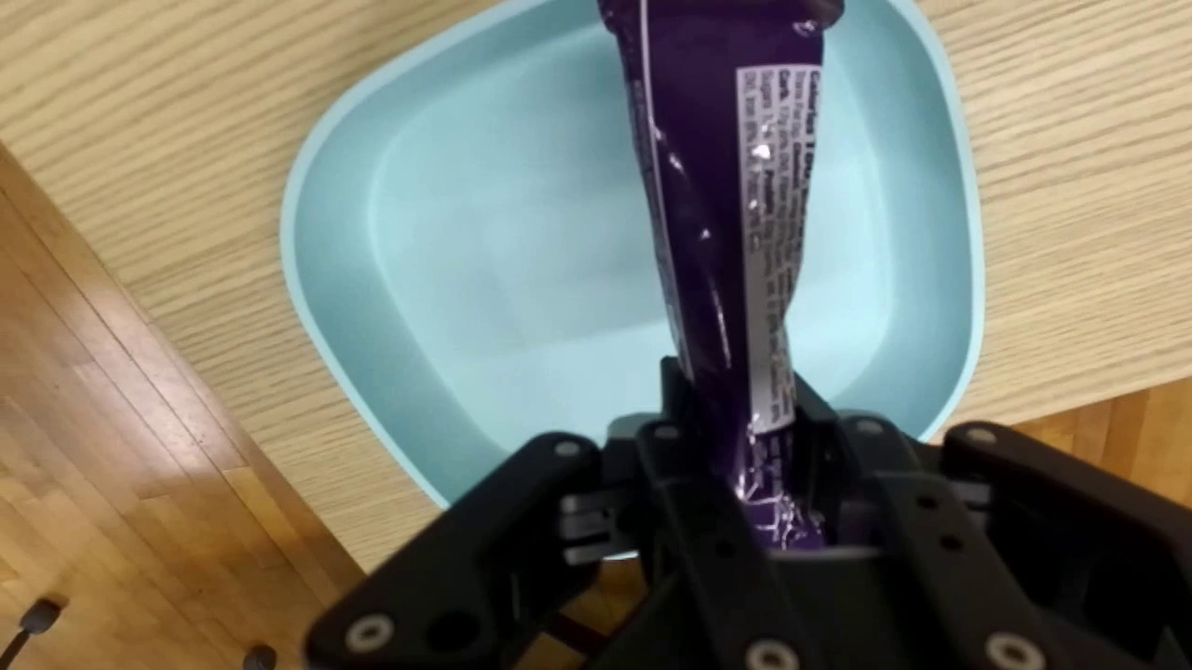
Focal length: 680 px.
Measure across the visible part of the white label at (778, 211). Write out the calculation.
Physical span ≈ 6.7 cm
Endpoints: (778, 65), (778, 428)
Span in the image = 428 - 65 = 363 px
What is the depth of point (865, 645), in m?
0.083
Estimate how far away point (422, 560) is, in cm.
9.5
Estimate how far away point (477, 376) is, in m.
0.237
